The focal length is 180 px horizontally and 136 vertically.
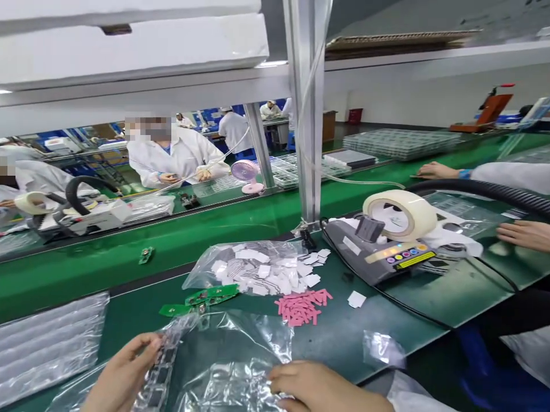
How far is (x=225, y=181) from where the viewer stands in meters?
1.06

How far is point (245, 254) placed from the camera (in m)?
0.48

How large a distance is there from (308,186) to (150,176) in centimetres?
105.2

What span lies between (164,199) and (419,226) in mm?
994

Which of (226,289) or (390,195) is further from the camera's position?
(226,289)

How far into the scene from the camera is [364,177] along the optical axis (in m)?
1.21

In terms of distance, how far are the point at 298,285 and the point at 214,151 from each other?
1102 millimetres

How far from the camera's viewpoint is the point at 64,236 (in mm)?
719

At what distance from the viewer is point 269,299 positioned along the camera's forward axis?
391mm

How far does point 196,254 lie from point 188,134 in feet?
2.93

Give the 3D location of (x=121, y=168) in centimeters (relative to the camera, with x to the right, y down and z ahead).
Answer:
(-344.3, -111.5, 408.9)

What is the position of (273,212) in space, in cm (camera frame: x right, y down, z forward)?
(-0.7, 4.4, 89.6)

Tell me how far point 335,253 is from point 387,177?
952 mm

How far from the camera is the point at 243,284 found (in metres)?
0.42

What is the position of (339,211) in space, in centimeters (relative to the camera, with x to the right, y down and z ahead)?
(57.3, 6.5, 161.8)

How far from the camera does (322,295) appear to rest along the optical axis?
0.39 metres

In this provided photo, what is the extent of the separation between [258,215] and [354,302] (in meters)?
0.62

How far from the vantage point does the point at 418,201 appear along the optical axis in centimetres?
29.5

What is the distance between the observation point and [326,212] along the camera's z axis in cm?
168.4
